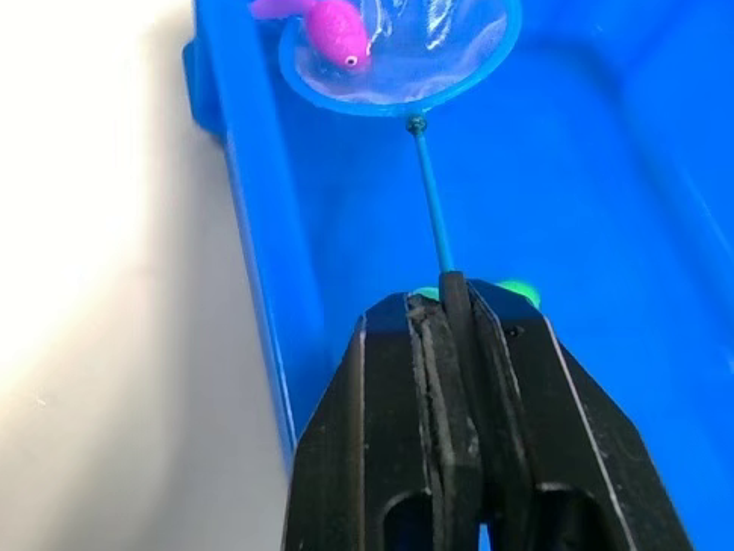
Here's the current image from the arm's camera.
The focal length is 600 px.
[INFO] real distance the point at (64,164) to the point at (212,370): 97 mm
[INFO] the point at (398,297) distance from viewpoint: 86 mm
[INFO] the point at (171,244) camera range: 205 mm
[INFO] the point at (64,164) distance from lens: 216 mm
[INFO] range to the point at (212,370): 185 mm
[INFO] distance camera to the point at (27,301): 188 mm
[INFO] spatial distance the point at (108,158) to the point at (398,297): 172 mm
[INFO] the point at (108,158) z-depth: 219 mm
